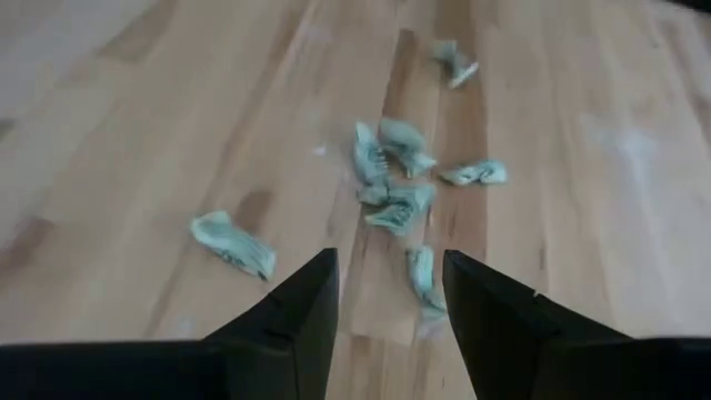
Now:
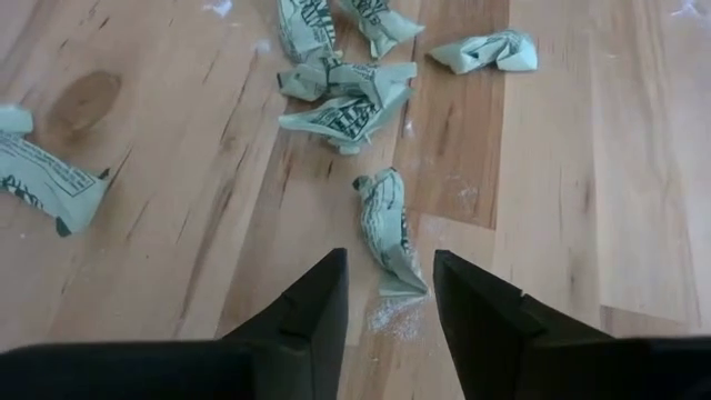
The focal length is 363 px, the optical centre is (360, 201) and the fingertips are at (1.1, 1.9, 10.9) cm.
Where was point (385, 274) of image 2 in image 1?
[425, 304]
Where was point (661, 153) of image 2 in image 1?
[587, 229]
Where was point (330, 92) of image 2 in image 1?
[387, 201]
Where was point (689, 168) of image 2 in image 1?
[605, 238]
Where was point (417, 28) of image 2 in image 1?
[433, 161]
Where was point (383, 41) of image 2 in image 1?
[414, 169]
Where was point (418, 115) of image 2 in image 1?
[436, 212]
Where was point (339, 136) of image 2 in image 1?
[394, 226]
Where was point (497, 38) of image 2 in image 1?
[480, 166]
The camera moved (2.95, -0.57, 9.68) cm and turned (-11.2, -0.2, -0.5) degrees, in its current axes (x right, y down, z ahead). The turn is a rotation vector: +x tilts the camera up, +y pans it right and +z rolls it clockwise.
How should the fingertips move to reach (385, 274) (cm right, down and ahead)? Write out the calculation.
In image 1: (425, 304)
Lens distortion: small
With the camera's turn undone = (425, 304) rotated by (11.2, 0.2, 0.5) degrees = (423, 231)
Disparity in y = 231 - 274 = -43 px
Pixels from centre = 231 - 201 = 30 px
Depth = (focal length * move down - pixels from centre * move ahead) / disparity = (363 * (-0.57) - 30 * 9.68) / (-43) = (-206.91 - 290.4) / (-43) = -497.31 / (-43) = 11.6 cm
Right of the camera = (x - centre x) * depth / focal length = (385 - 360) * 11.6 / 363 = 0.8 cm
Down from the camera = (y - centre y) * depth / focal length = (274 - 201) * 11.6 / 363 = 2.3 cm
From the fingertips = (right, down, depth) - fingertips = (0.8, 2.3, 11.6) - (1.1, 1.9, 10.9) = (-0.3, 0.4, 0.7) cm
Would closing now pinch that exact spot? yes
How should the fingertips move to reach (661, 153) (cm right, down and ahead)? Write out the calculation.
In image 1: (587, 229)
Lens distortion: small
With the camera's turn undone = (587, 229) rotated by (11.2, 0.2, 0.5) degrees = (590, 160)
Disparity in x = 590 - 661 = -71 px
Pixels from centre = 590 - 360 = 230 px
Depth = (focal length * move right - pixels from centre * move ahead) / disparity = (363 * 2.95 - 230 * 9.68) / (-71) = (1070.85 - 2226.4) / (-71) = -1155.55 / (-71) = 16.3 cm
Right of the camera: about 13.7 cm
Down from the camera: about -2.2 cm
From the fingertips = (right, down, depth) - fingertips = (13.7, -2.2, 16.3) - (1.1, 1.9, 10.9) = (12.6, -4.1, 5.4) cm
Would closing now pinch that exact spot? no
